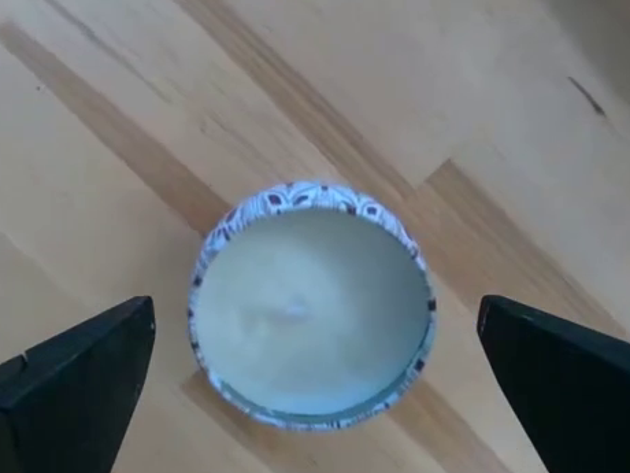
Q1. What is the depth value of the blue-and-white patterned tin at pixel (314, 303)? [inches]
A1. 4.5 inches

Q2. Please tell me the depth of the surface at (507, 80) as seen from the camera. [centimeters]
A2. 13.0 centimeters

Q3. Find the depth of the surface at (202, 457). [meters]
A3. 0.153 meters

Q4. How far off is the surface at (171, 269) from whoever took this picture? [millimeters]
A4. 137 millimeters

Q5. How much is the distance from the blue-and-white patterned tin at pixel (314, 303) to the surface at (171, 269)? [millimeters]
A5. 51 millimeters

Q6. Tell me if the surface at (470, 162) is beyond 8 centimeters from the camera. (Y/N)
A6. Y

